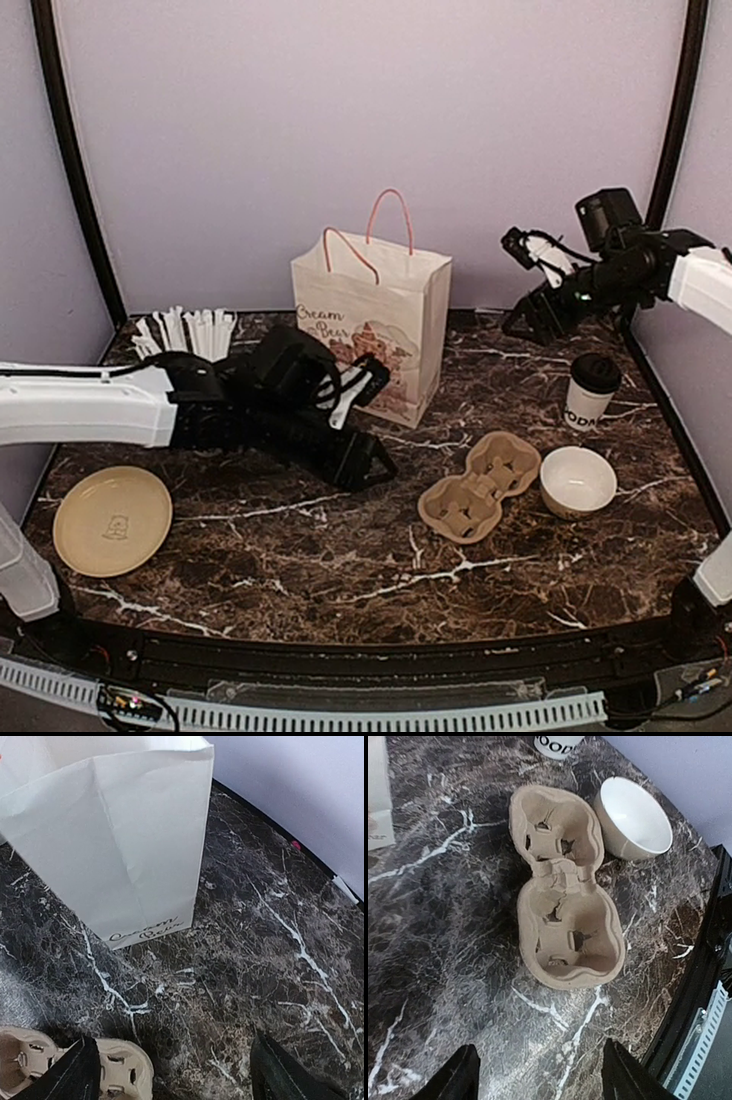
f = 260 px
**is the spot at (x=387, y=1081) behind the spot at (x=469, y=894) depth-wise
True or false?**
false

**Distance of the spot at (x=387, y=1081) relative to the cup carrier at (x=563, y=887) (inches)?**
9.5in

**Give the depth of the cup carrier at (x=563, y=887) relative to the camera. Answer in inches.**
9.5in

**How far into the scene is the spot at (x=440, y=782), counting from the camera (inches)?**
10.5in

**Pick the farther one: the spot at (x=475, y=998) or the spot at (x=452, y=818).**
the spot at (x=452, y=818)

**How far back from the lens is the spot at (x=621, y=819) (inches)?**
13.3in

**Say the depth of the spot at (x=435, y=957). Answer in inches.**
8.4in

**Kindly provide the distance between the spot at (x=475, y=998) and the spot at (x=452, y=818). Answer in inches.**
7.5in

